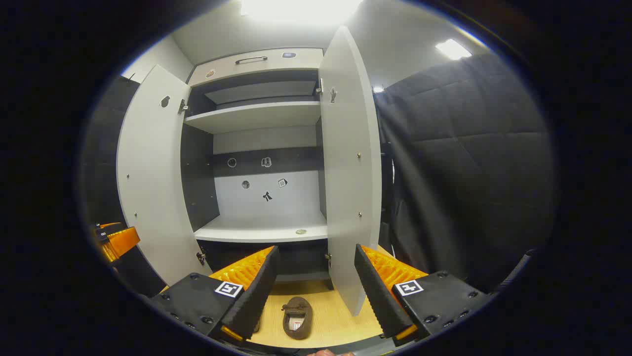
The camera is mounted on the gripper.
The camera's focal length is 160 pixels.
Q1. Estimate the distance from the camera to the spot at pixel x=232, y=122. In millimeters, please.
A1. 510 millimetres

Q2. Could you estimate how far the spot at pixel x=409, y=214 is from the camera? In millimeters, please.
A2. 933 millimetres

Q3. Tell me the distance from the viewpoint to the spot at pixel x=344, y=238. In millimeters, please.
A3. 298 millimetres

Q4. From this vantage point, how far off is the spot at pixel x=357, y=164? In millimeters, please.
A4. 222 millimetres

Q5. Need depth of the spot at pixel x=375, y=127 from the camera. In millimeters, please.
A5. 173 millimetres

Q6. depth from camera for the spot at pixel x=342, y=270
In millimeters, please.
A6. 310 millimetres

